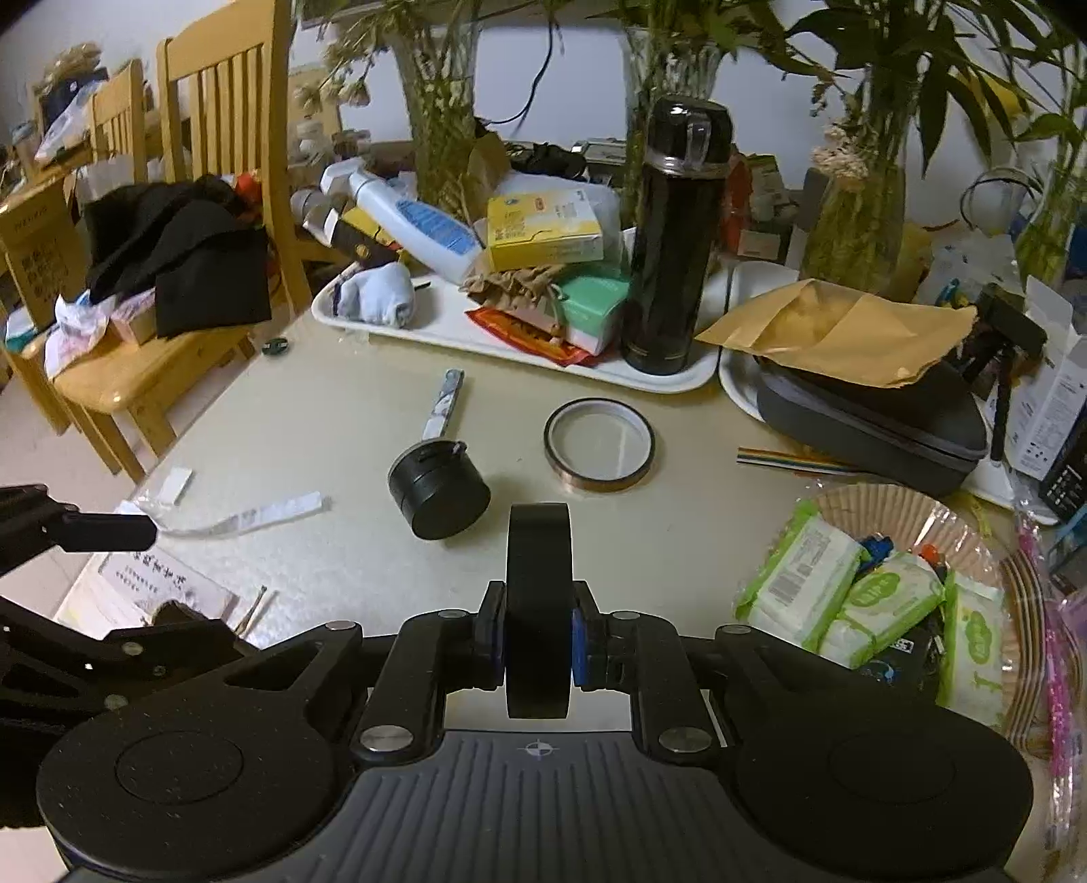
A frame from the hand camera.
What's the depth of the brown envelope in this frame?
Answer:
32.7 cm
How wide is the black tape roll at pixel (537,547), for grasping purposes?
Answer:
1.5 cm
